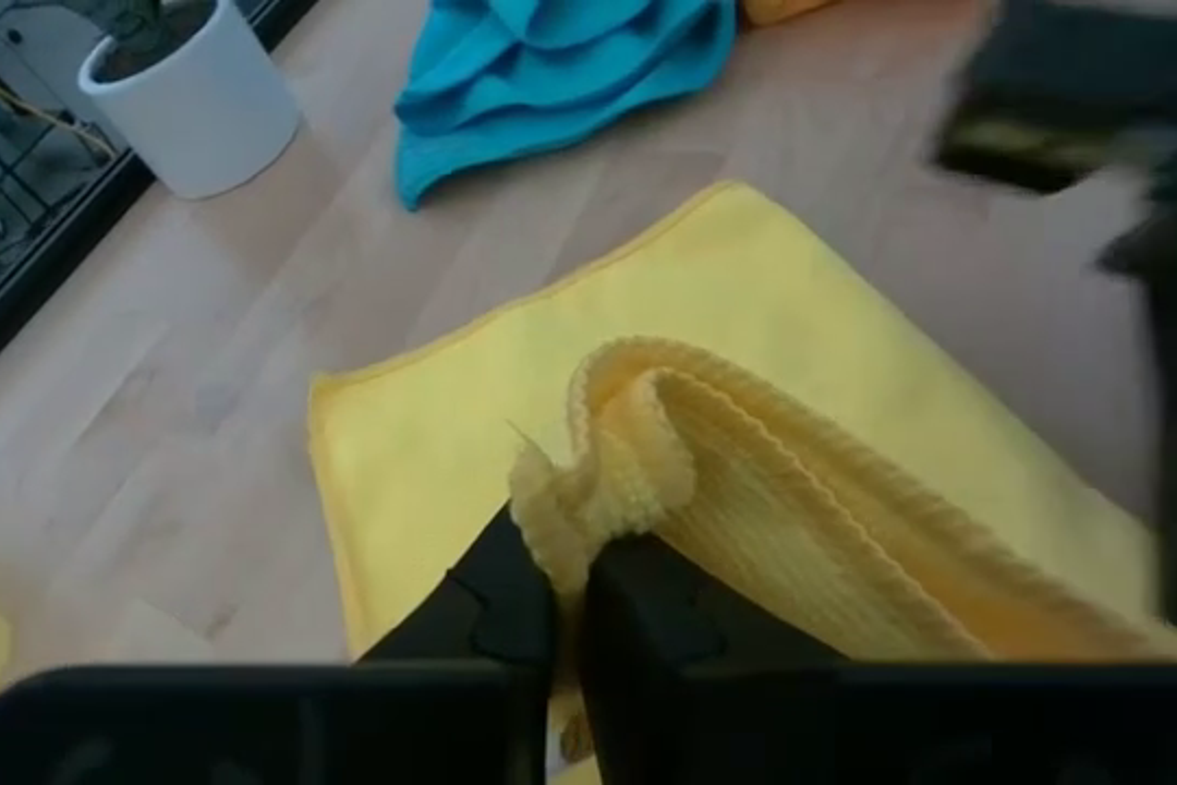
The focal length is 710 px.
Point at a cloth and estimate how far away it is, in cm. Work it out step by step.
Position in the image: (831, 341)
Opposite edges: (310, 420), (1014, 420)
Size in pixels = 1014 - 310 = 704 px
True size ~ 22.3 cm
Depth = focal length * true size / size in pixels = 710 * 22.3 / 704 = 22.5 cm
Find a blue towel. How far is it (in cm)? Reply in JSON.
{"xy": [508, 97], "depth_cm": 34.4}
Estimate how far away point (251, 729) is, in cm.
3.5
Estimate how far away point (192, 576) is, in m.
0.26
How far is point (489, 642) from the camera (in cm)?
6.1
